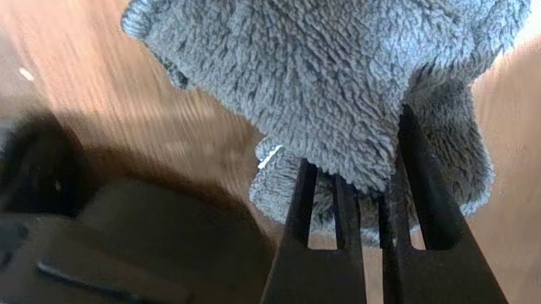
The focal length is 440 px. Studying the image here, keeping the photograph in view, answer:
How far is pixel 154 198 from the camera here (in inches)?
20.19

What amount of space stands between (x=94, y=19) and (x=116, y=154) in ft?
0.57

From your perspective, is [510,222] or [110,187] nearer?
[110,187]

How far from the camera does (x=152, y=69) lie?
47.1cm

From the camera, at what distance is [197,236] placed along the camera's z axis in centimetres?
50.2

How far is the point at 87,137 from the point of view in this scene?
54.2 cm

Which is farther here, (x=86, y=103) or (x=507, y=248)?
(x=507, y=248)

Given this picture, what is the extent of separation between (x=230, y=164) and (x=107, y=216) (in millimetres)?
151

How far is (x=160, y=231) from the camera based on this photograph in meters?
0.48

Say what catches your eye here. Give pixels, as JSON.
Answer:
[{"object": "fluffy cloth", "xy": [338, 38]}]

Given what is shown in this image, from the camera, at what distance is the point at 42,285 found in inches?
13.32

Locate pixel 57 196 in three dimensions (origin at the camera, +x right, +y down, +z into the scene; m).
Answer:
(-0.226, 0.046, 0.504)

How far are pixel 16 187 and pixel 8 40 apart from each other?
14.8 cm

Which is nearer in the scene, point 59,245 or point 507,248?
point 59,245

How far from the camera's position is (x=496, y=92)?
460 mm

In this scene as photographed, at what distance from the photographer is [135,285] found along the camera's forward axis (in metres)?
0.37

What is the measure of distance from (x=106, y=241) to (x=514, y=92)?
43.3 centimetres

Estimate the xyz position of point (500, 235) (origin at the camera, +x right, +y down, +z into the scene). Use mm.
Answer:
(340, 125, 628)
